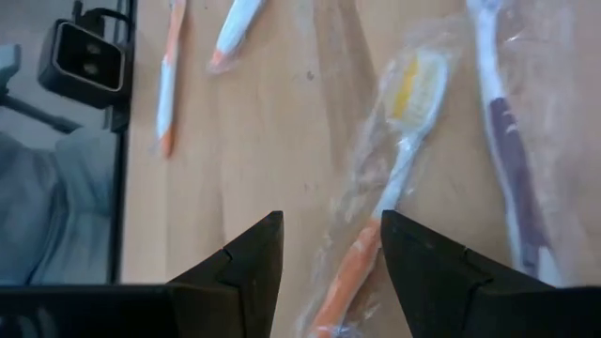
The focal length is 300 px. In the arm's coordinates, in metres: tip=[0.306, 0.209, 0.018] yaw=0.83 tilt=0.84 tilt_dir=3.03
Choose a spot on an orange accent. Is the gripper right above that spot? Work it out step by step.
Orange accent: at (358, 263)
Where the gripper would land: (352, 226)
Error right in the image ≈ 0.001 m
Error up in the image ≈ -0.015 m
Image right, in the arm's axes = (cos(yaw), sin(yaw)) = (cos(0.83), sin(0.83)) = (0.675, 0.738)
Image up, in the arm's axes = (-sin(yaw), cos(yaw)) = (-0.738, 0.675)
Move = error right × image right + error up × image up = 0.001 × (0.675, 0.738) + (-0.015) × (-0.738, 0.675) = (0.012, -0.009) m
New position = tip + move = (0.306, 0.209) + (0.012, -0.009) = (0.318, 0.200) m
Distance to move = √(0.012² + (-0.009)²) = 0.015 m
Lined up (within 0.02 m)? 0.015 < 0.02, so yes
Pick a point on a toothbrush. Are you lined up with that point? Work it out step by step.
Toothbrush: at (161, 113)
Where the gripper would land: (352, 226)
Error right in the image ≈ -0.125 m
Error up in the image ≈ 0.079 m
Image right, in the arm's axes = (cos(yaw), sin(yaw)) = (cos(0.83), sin(0.83)) = (0.675, 0.738)
Image up, in the arm's axes = (-sin(yaw), cos(yaw)) = (-0.738, 0.675)
Move = error right × image right + error up × image up = -0.125 × (0.675, 0.738) + 0.079 × (-0.738, 0.675) = (-0.143, -0.039) m
New position = tip + move = (0.306, 0.209) + (-0.143, -0.039) = (0.163, 0.170) m
Distance to move = √((-0.143)² + (-0.039)²) = 0.148 m
Lined up (within 0.02 m)? 0.148 ≥ 0.02, so no
